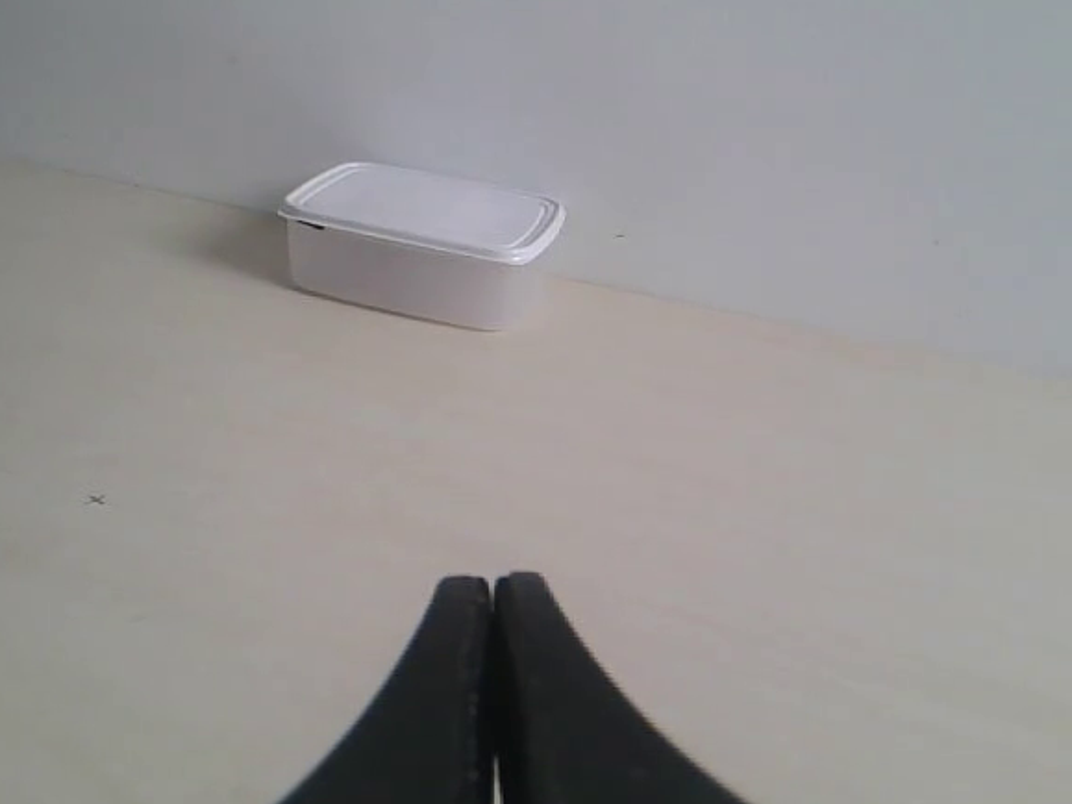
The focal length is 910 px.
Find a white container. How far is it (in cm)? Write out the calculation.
Pixel: (398, 239)
Edges: (286, 217), (531, 266)
Span in the image = √((531 − 286)² + (266 − 217)²) = 250 px
Real span ≈ 17.4 cm
Depth = focal length × real span / span in the image = 910 × 17.4 / 250 = 63.3 cm
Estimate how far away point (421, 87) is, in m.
0.694
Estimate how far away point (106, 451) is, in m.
0.470
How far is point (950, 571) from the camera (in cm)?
45.4
